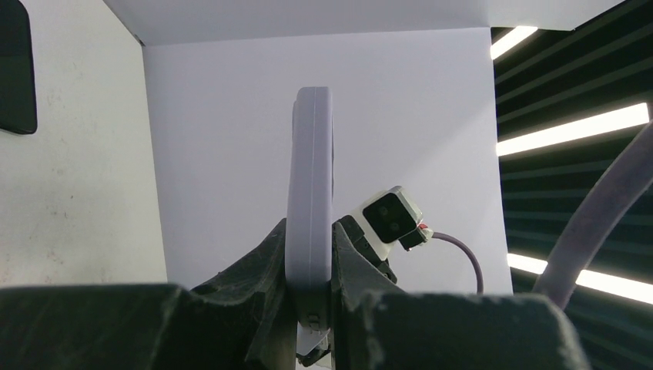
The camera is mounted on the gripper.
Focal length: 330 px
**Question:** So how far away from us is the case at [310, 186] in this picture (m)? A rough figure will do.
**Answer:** Maybe 0.10 m.

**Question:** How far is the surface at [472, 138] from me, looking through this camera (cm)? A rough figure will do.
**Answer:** About 92 cm.

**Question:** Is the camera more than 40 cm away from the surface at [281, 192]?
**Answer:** Yes

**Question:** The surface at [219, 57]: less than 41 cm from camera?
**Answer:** No

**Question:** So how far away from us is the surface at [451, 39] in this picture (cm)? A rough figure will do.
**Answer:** Roughly 93 cm from the viewpoint.

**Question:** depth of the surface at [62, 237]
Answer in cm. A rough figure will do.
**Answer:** 40 cm.

